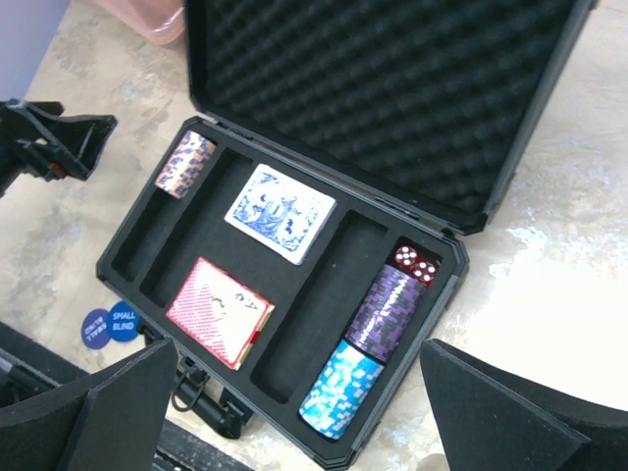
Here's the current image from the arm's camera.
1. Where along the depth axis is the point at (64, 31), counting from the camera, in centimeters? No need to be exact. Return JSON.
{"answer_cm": 69}
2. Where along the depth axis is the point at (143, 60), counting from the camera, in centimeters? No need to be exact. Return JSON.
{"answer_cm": 60}
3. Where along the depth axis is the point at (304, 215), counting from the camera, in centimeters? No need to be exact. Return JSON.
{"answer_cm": 38}
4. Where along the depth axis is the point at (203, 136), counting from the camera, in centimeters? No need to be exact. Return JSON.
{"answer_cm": 46}
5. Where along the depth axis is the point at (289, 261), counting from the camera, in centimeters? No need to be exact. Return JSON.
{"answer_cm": 38}
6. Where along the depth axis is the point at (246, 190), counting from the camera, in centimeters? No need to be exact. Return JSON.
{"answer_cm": 41}
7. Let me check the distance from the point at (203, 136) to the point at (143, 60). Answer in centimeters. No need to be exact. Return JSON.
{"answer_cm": 24}
